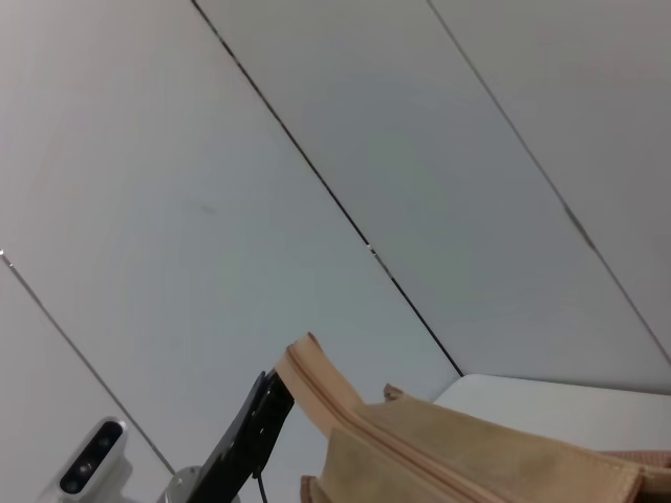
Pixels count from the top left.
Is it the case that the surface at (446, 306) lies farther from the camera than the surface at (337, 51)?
Yes.
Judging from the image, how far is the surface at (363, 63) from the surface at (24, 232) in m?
0.480
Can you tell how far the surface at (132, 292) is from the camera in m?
0.853
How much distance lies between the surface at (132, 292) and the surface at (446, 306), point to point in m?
0.426
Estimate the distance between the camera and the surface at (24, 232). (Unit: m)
0.821
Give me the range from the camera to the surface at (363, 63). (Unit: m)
0.728
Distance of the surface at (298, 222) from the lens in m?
0.949
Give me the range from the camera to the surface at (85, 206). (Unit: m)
0.849
